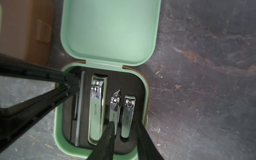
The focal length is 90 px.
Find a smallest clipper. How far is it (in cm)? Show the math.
Pixel: (128, 115)
Edge pixels: (124, 138), (130, 96)
Size in pixels = √((130 − 124)² + (138 − 96)²) = 42 px
True size ≈ 5.6 cm
Distance from the camera = focal length × true size / size in pixels = 90 × 5.6 / 42 = 12.0 cm
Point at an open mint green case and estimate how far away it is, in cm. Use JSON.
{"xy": [105, 34], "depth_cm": 11.5}
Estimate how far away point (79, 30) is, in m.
0.117
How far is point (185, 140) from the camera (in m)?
0.123
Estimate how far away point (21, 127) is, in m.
0.067
